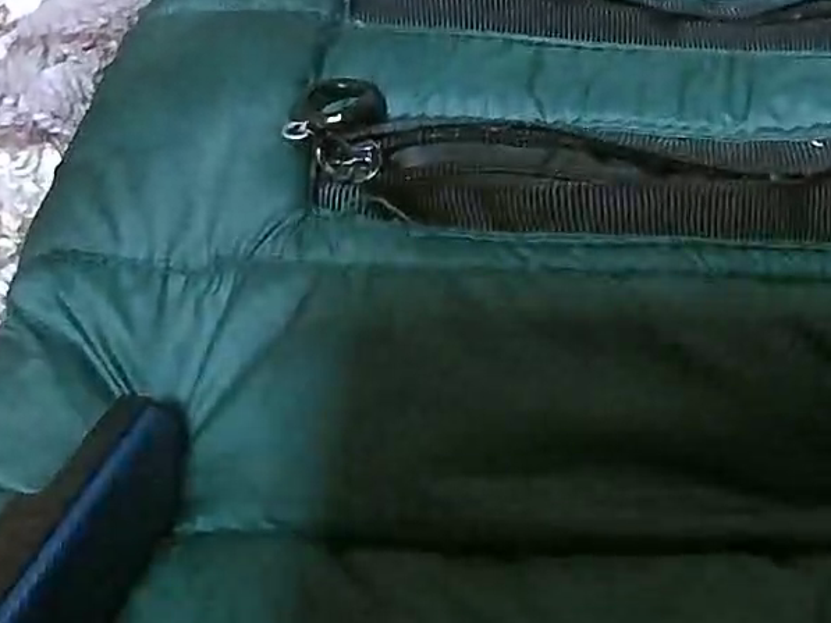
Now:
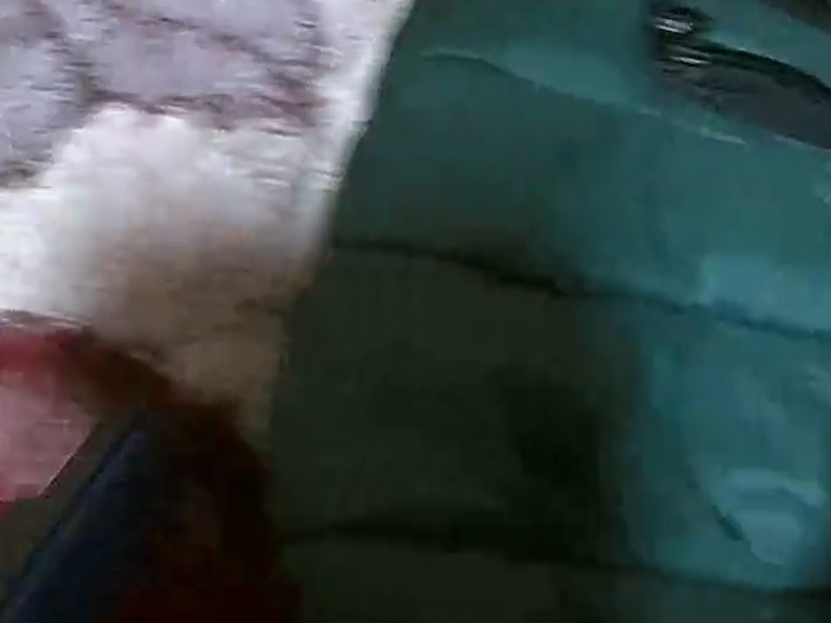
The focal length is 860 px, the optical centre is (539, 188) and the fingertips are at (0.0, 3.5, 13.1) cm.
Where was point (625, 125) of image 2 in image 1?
[244, 281]
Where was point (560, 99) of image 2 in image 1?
[159, 270]
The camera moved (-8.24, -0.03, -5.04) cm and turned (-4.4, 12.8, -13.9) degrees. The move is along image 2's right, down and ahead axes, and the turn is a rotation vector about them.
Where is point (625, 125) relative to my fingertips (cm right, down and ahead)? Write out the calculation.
Match in image 1: (244, 281)
Lens distortion: small
Without the rotation = (244, 281) rotated by (4.4, -12.8, 13.9) degrees = (2, 115)
Parallax in x = 2 - 625 = -623 px
Pixels from centre = 2 - 539 = -537 px
Depth = (focal length * move right - pixels from centre * move ahead) / parallax = (860 * (-8.24) - (-537) * (-5.04)) / (-623) = (-7086.4 - 2706.48) / (-623) = -9792.88 / (-623) = 15.7 cm
Right of the camera = (x - centre x) * depth / focal length = (625 - 539) * 15.7 / 860 = 1.6 cm
Down from the camera = (y - centre y) * depth / focal length = (125 - 188) * 15.7 / 860 = -1.2 cm
From the fingertips = (right, down, depth) - fingertips = (1.6, -1.2, 15.7) - (0.0, 3.5, 13.1) = (1.6, -4.7, 2.6) cm
Would the fingertips close on that exact spot? no
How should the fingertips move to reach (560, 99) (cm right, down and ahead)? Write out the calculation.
Match in image 1: (159, 270)
Lens distortion: large, but it mostly cancels out here
Without the rotation = (159, 270) rotated by (4.4, -12.8, 13.9) degrees = (-101, 79)
Parallax in x = -101 - 560 = -661 px
Pixels from centre = -101 - 539 = -640 px
Depth = (focal length * move right - pixels from centre * move ahead) / parallax = (860 * (-8.24) - (-640) * (-5.04)) / (-661) = (-7086.4 - 3225.6) / (-661) = -10312 / (-661) = 15.6 cm
Right of the camera = (x - centre x) * depth / focal length = (560 - 539) * 15.6 / 860 = 0.4 cm
Down from the camera = (y - centre y) * depth / focal length = (99 - 188) * 15.6 / 860 = -1.6 cm
From the fingertips = (right, down, depth) - fingertips = (0.4, -1.6, 15.6) - (0.0, 3.5, 13.1) = (0.4, -5.1, 2.5) cm
Would the fingertips close on that exact spot? no
